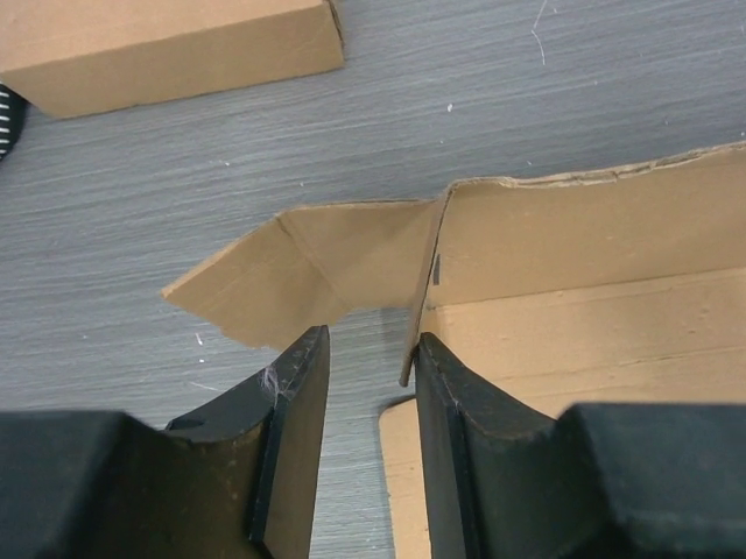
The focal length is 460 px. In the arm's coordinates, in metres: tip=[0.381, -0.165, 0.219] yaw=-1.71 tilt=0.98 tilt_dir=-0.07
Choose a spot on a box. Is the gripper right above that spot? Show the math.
Box: at (78, 57)
Where the gripper would land: (394, 330)
Offset right in the picture ≈ -0.227 m
Offset up in the picture ≈ 0.194 m
Picture right, in the arm's axes = (cos(yaw), sin(yaw)) = (cos(-1.71), sin(-1.71)) = (-0.139, -0.990)
Picture up, in the arm's axes = (-sin(yaw), cos(yaw)) = (0.990, -0.139)
Move = offset right * picture right + offset up * picture up = -0.227 * (-0.139, -0.990) + 0.194 * (0.990, -0.139) = (0.224, 0.198) m
Target = tip + move = (0.381, -0.165) + (0.224, 0.198) = (0.605, 0.033) m
Length of the move = sqrt(0.224^2 + 0.198^2) = 0.299 m
Lined up (within 0.02 m)? 0.299 >= 0.02, so no
